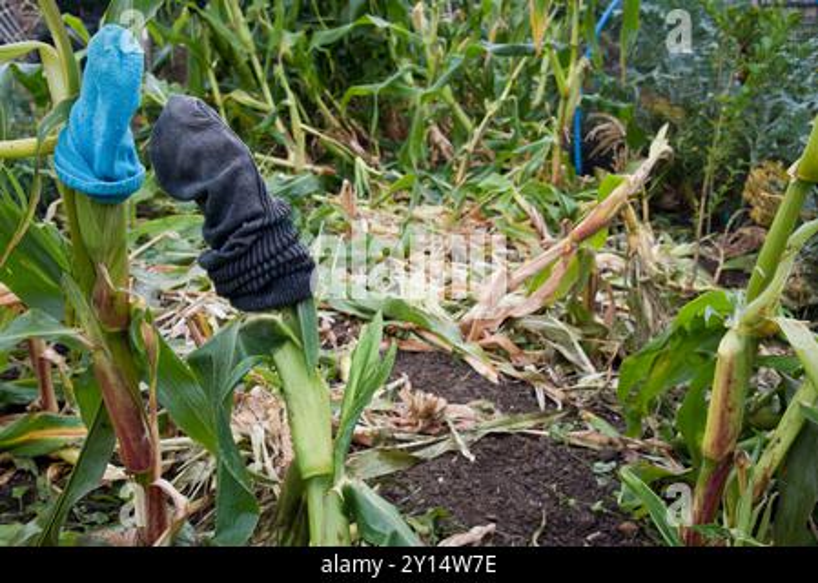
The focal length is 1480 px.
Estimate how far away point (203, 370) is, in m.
1.379
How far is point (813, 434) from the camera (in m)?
1.399
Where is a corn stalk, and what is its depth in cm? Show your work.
Position in the image: (556, 255)
Edge pixels: (469, 337), (669, 148)
Size in pixels = √((669 − 469)² + (337 − 148)²) = 275 px
Physical size ≈ 36.8 cm
Depth = focal length × physical size ÷ size in pixels = 1480 × 36.8 ÷ 275 = 198.1 cm
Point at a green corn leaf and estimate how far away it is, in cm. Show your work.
Position in the image: (219, 399)
Edge pixels: (230, 545), (235, 323)
Size in pixels = √((235 − 230)² + (545 − 323)²) = 222 px
Physical size ≈ 20.2 cm
Depth = focal length × physical size ÷ size in pixels = 1480 × 20.2 ÷ 222 = 134.7 cm
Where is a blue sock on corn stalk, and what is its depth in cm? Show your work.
Position in the image: (230, 208)
Edge pixels: (168, 102), (288, 305)
Size in pixels = √((288 − 168)² + (305 − 102)²) = 236 px
Physical size ≈ 20.9 cm
Depth = focal length × physical size ÷ size in pixels = 1480 × 20.9 ÷ 236 = 131.1 cm
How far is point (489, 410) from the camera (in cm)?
178.1
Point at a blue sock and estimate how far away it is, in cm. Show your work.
Position in the image: (104, 121)
Edge pixels: (95, 199), (117, 26)
Size in pixels = √((117 − 95)² + (199 − 26)²) = 174 px
Physical size ≈ 14.9 cm
Depth = focal length × physical size ÷ size in pixels = 1480 × 14.9 ÷ 174 = 126.7 cm
